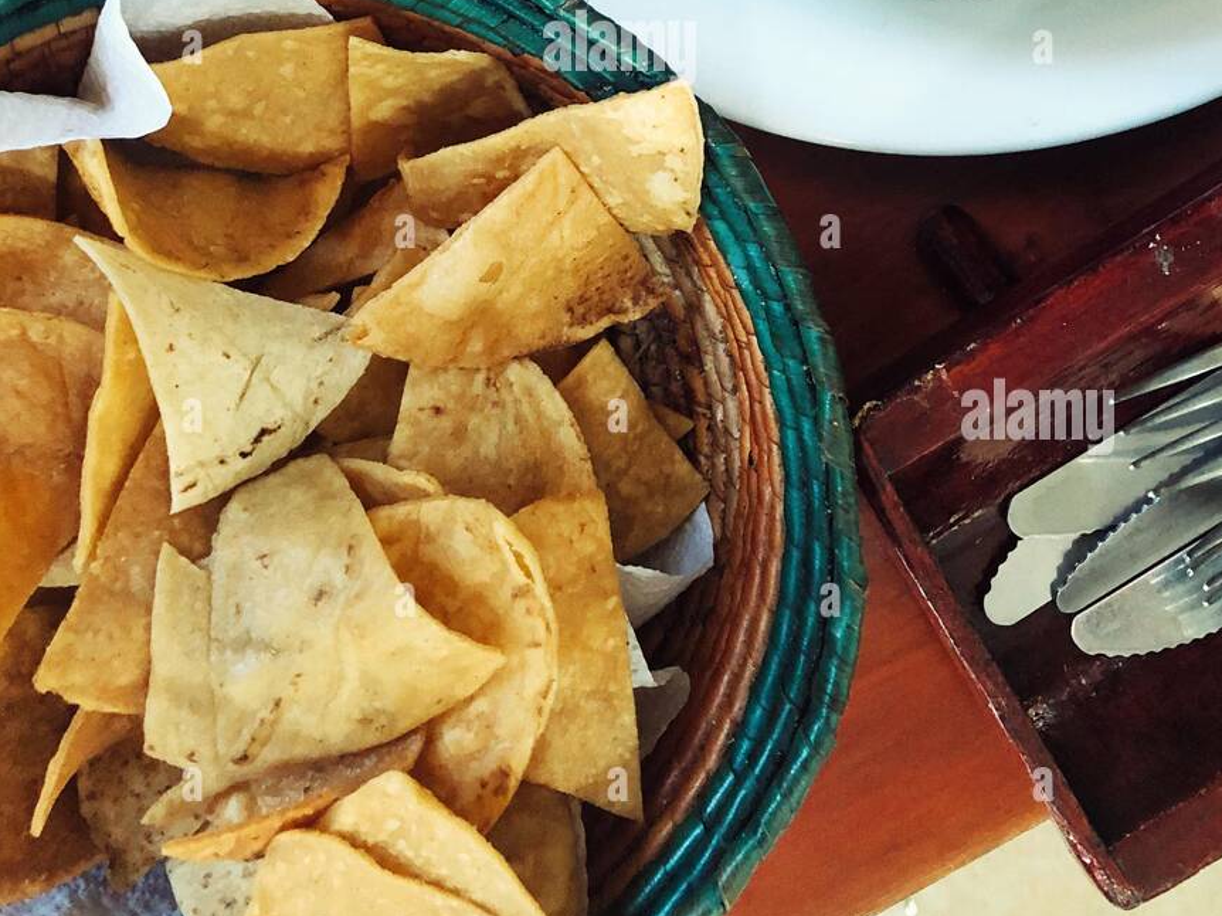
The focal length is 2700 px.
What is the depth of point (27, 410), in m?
0.553
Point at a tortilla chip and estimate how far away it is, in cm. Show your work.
Pixel: (485, 611)
Endpoints: (458, 498), (498, 817)
Span in the image = √((498 − 458)² + (817 − 498)²) = 321 px
True span ≈ 6.5 cm
Depth = focal length × true span / span in the image = 2700 × 6.5 / 321 = 54.7 cm
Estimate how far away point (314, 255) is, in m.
0.584
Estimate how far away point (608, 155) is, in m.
0.541
